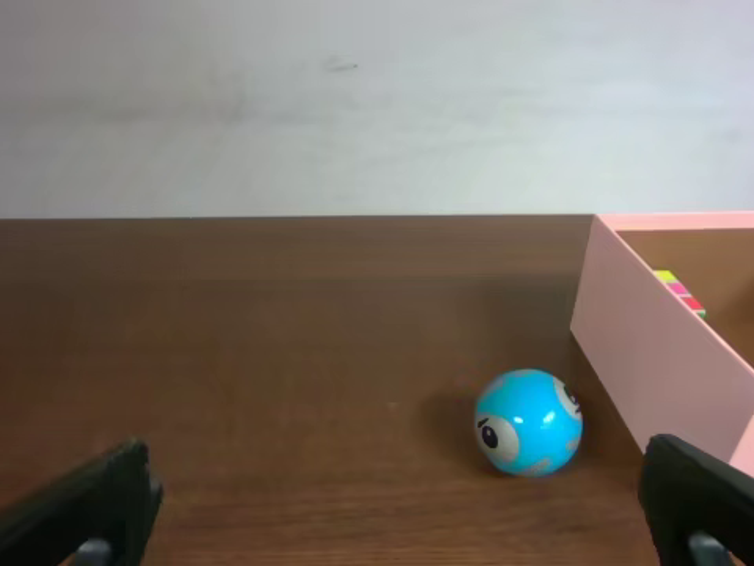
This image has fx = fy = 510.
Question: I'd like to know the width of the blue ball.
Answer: 0.06 m.

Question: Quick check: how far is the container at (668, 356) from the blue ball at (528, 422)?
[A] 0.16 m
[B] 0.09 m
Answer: [B]

